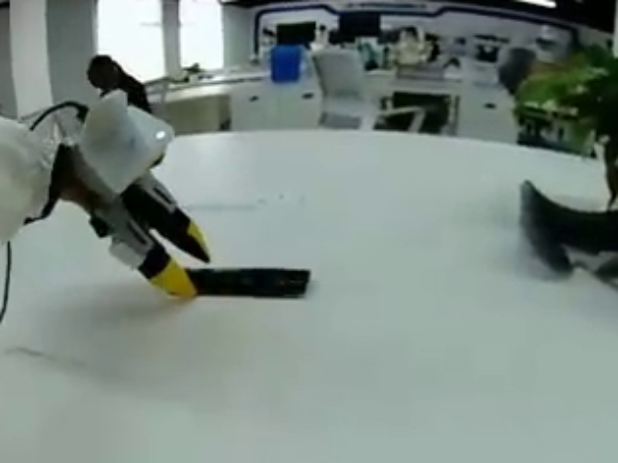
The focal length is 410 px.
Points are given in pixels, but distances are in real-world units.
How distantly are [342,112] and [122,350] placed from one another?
1.978m

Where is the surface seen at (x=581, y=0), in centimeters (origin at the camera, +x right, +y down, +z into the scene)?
(331.8, -332.6, 402.1)

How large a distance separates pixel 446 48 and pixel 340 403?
5.478 m

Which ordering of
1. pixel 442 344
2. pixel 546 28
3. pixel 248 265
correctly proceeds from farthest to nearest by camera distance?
pixel 546 28
pixel 248 265
pixel 442 344

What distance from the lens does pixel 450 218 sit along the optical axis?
0.546 meters

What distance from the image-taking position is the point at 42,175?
303 millimetres

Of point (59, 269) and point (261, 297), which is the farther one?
point (59, 269)

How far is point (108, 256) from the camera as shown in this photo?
1.719 feet

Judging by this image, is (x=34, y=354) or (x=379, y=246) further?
(x=379, y=246)

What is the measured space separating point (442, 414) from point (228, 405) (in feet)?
0.502

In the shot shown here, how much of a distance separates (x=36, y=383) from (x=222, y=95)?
288.4cm

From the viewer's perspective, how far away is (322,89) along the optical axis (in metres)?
2.203

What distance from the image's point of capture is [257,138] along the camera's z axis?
1096 mm

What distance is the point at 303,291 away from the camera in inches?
15.74

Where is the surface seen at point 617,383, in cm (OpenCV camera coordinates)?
(24.5, 11.4, 24.7)

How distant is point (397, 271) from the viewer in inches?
16.71

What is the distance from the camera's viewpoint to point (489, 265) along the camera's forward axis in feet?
1.393
